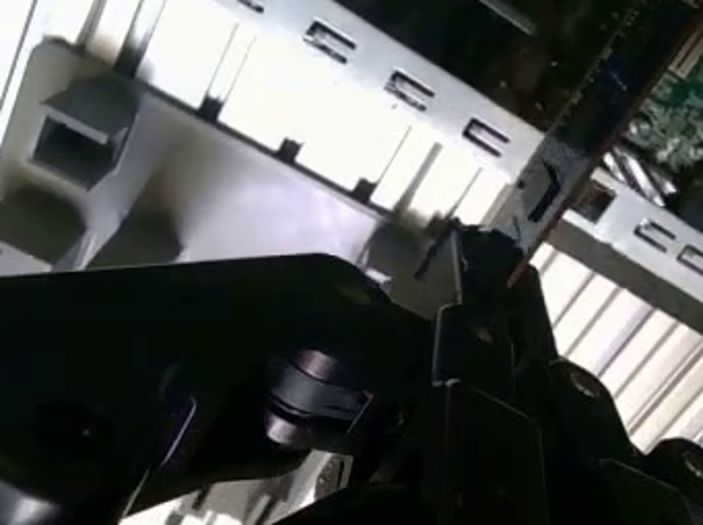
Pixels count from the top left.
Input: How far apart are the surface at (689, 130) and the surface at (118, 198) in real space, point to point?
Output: about 10.5 inches
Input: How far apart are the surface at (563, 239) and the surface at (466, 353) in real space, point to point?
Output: about 5.8 inches
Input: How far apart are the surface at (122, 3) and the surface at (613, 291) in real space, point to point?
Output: about 10.4 inches
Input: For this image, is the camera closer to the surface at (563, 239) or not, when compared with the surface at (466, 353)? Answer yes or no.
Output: no
